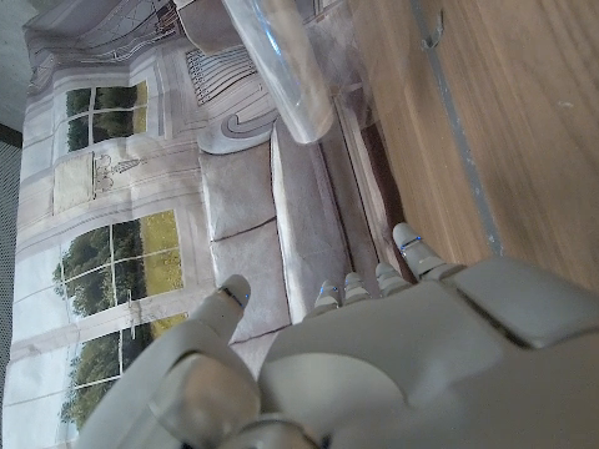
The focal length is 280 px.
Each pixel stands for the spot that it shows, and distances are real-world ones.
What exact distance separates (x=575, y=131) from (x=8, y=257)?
5.559ft

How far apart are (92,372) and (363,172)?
601 mm

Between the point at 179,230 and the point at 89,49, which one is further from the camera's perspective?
the point at 89,49

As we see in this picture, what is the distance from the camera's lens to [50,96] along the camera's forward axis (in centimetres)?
73.4

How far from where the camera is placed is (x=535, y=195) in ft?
0.546

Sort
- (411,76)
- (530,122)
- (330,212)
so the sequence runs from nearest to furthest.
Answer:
(530,122) < (411,76) < (330,212)

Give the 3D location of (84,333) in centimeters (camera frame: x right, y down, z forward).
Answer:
(-41.9, 19.6, 54.6)

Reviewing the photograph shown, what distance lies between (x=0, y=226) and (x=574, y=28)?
1.727 m

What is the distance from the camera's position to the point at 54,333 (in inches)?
22.22

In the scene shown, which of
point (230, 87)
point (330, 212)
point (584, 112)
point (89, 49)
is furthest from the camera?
point (89, 49)

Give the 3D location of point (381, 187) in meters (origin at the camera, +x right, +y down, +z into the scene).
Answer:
(0.151, -0.062, 0.509)

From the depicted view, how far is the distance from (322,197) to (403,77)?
0.219 m

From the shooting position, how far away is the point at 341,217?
497 mm

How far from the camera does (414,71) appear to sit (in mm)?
312

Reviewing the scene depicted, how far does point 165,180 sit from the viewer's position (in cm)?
59.7

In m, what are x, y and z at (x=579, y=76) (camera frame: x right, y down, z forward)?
(0.127, -0.061, 0.125)

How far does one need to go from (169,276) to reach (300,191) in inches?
11.65

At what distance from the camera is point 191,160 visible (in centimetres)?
61.4

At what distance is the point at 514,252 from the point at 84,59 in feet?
3.327

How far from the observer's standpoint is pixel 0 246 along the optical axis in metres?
1.158

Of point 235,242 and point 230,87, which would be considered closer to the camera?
point 235,242

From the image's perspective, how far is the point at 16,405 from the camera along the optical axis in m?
0.541

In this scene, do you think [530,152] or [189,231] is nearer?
[530,152]
